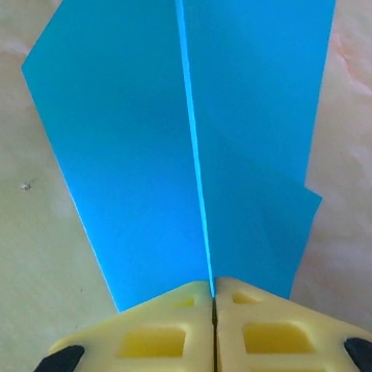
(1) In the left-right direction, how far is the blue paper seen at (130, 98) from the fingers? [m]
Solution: Left: 0.026 metres.
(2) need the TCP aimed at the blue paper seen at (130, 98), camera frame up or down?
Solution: Up.
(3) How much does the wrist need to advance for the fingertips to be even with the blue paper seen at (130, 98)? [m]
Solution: ~0.055 metres.
